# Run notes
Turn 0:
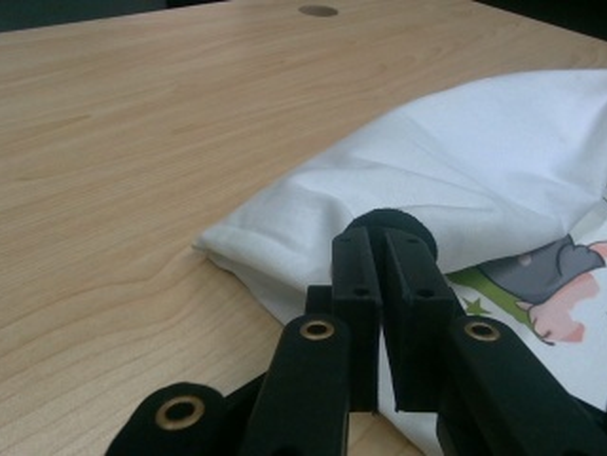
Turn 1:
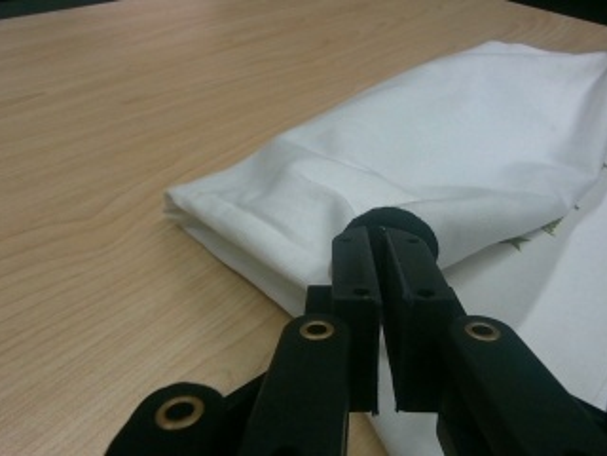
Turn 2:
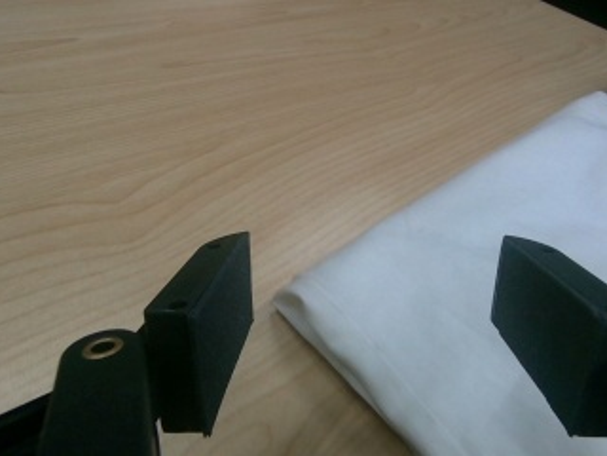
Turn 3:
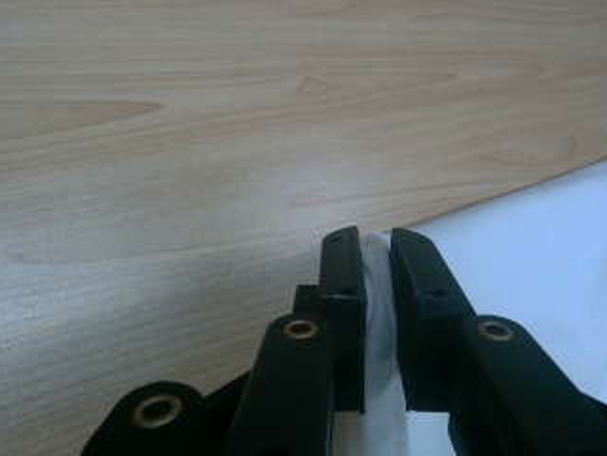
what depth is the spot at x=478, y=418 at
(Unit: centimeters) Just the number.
5.9

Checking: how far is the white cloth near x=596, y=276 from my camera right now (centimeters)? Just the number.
18.6

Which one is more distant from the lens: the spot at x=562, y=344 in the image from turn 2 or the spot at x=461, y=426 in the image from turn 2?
spot at x=461, y=426 in the image from turn 2

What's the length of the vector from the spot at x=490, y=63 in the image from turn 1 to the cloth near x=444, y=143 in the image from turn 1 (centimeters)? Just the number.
10.3

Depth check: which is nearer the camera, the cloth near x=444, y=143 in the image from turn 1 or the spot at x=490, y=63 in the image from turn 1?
cloth near x=444, y=143 in the image from turn 1

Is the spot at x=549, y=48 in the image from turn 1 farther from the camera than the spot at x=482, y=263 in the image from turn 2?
Yes

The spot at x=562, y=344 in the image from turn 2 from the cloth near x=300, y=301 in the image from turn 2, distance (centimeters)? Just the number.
8.8

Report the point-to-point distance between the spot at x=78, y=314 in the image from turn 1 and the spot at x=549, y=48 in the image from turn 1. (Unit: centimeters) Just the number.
48.2

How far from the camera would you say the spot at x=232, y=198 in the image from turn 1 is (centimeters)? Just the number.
18.5

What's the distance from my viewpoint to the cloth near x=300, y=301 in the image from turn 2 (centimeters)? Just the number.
14.5

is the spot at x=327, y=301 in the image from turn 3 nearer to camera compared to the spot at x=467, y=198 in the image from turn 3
Yes

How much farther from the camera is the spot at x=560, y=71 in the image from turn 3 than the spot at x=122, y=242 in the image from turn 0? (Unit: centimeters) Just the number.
9.3

